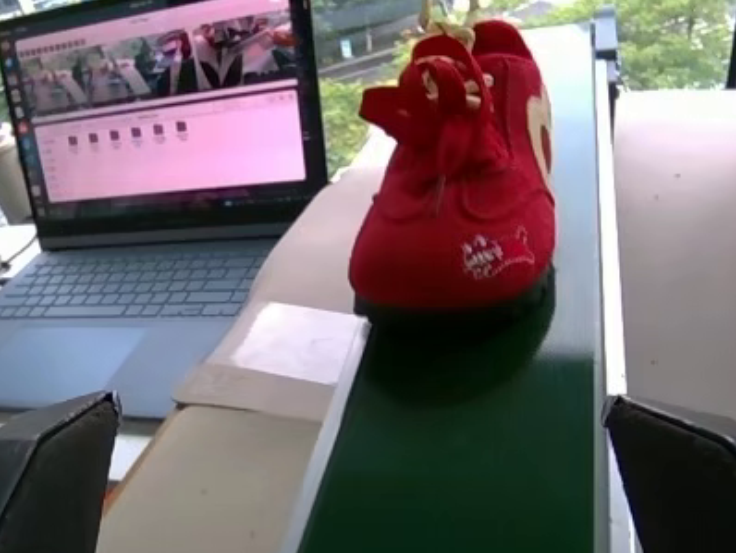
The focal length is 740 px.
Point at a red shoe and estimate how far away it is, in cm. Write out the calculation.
Location: (457, 232)
Edges: (452, 37), (452, 317)
Apparent span = 317 - 37 = 280 px
Actual span ~ 10.3 cm
Distance from the camera = focal length * actual span / apparent span = 740 * 10.3 / 280 = 27.2 cm
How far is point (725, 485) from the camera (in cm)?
7.5
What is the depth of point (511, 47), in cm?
29.7
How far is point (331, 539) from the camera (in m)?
0.209
